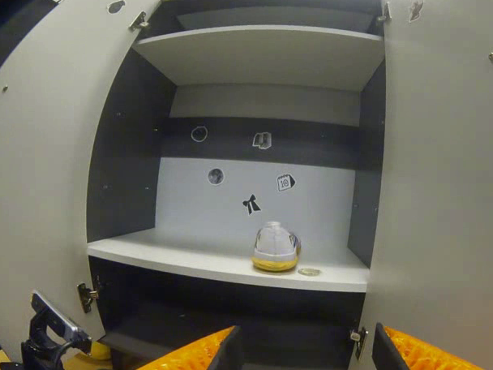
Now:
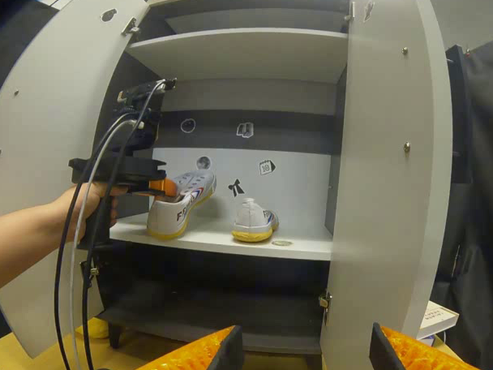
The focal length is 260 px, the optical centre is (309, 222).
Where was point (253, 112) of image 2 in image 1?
[271, 121]
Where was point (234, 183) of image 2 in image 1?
[249, 199]
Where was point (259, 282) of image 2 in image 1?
[276, 306]
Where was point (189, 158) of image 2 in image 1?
[200, 170]
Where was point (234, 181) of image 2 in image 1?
[249, 196]
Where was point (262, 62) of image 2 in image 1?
[283, 66]
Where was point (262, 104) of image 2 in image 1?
[281, 112]
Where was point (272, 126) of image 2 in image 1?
[293, 137]
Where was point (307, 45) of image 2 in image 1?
[336, 48]
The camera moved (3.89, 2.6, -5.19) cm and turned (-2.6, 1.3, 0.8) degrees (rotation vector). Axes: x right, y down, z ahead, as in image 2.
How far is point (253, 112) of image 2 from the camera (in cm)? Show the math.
In image 1: (271, 121)
Lens distortion: too large to triangulate
Depth ≈ 60.2 cm
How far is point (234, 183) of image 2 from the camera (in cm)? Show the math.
In image 1: (249, 199)
Lens distortion: too large to triangulate
Depth ≈ 63.1 cm
